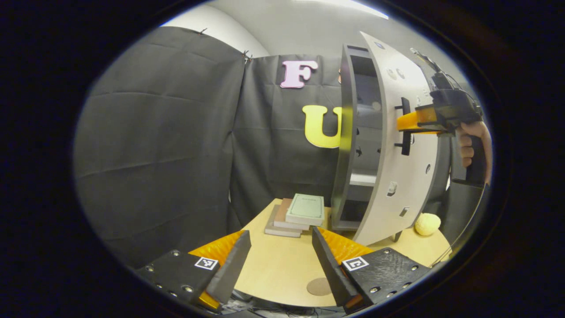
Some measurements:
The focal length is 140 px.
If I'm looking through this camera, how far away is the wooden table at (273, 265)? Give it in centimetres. It's about 39.3 cm away.
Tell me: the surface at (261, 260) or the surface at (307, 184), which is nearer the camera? The nearer one is the surface at (261, 260).
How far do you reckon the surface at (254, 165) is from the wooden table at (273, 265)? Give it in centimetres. Straight line: 79.0 cm.
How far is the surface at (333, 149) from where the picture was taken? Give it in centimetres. Maybe 89.4 cm.
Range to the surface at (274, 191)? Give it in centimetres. The depth is 105.5 cm.
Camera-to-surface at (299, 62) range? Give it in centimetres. That's 91.6 cm.
